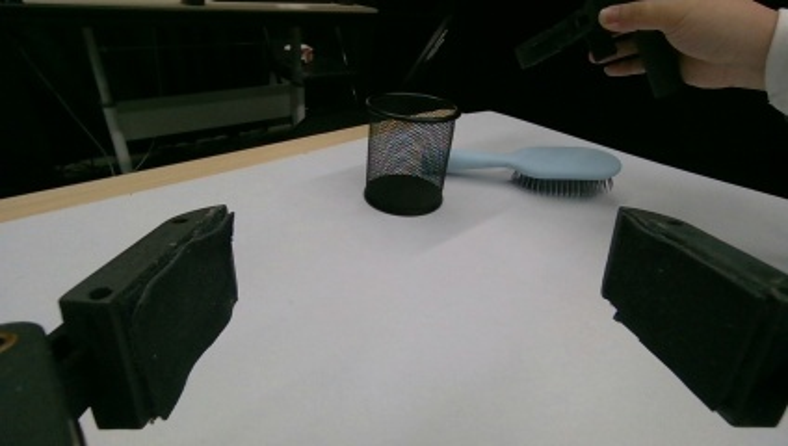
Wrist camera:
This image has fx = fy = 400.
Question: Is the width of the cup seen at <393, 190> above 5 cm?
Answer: Yep

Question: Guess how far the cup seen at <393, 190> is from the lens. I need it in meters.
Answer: 0.387 m

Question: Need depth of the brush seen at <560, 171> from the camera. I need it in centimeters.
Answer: 43.6 cm

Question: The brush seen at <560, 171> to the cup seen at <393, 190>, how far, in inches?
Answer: 7.5 in

